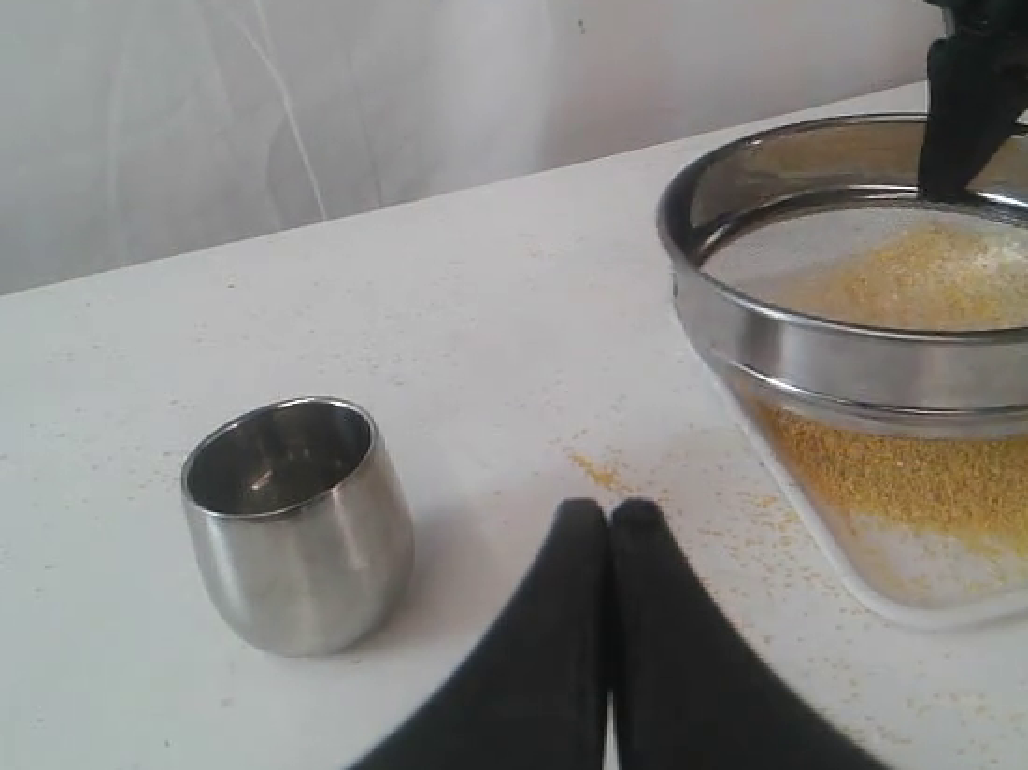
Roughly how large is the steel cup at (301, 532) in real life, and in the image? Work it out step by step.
Actual span: about 9.5 cm
Edges: (260, 407), (341, 650)
Span in the image = sqrt((341 - 260)^2 + (650 - 407)^2) = 256 px
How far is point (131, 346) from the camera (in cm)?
56.5
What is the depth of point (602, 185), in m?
0.723
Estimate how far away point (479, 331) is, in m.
0.539
